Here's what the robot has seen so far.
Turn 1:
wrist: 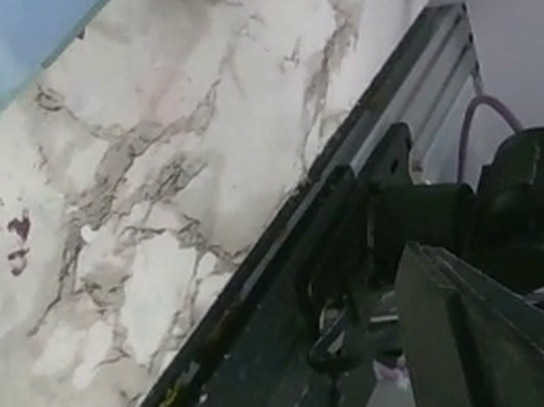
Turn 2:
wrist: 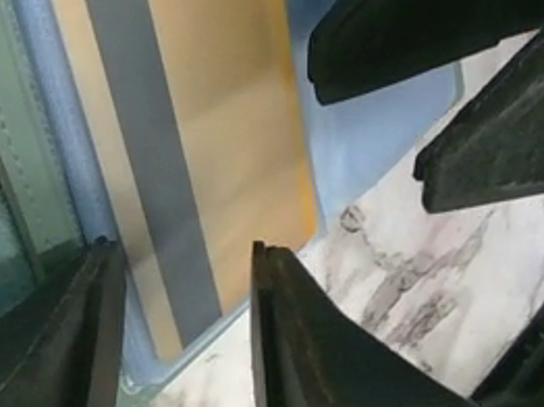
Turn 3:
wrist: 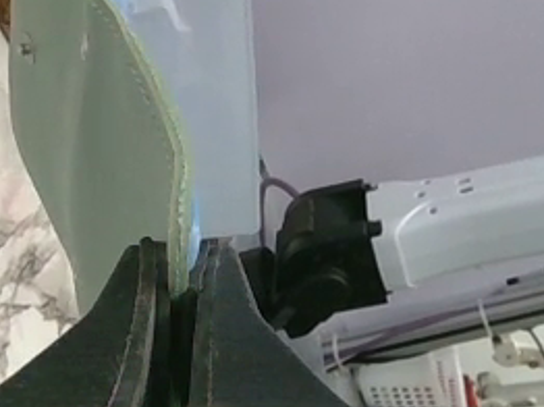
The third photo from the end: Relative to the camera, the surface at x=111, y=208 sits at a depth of 30.9cm.
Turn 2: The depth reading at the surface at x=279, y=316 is 10.7cm.
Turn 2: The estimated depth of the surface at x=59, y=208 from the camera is 14.4cm.
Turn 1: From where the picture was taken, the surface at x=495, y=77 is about 76.3cm away.
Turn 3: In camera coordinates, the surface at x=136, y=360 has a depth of 9.1cm.
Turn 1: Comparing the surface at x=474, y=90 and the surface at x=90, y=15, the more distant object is the surface at x=474, y=90.
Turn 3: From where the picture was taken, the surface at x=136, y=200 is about 15.7cm away.
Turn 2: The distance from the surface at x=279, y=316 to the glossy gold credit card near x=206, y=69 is 6.5cm.
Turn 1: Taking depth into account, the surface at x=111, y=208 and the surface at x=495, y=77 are 54.0cm apart.
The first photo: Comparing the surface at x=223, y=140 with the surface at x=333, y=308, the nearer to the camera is the surface at x=223, y=140.
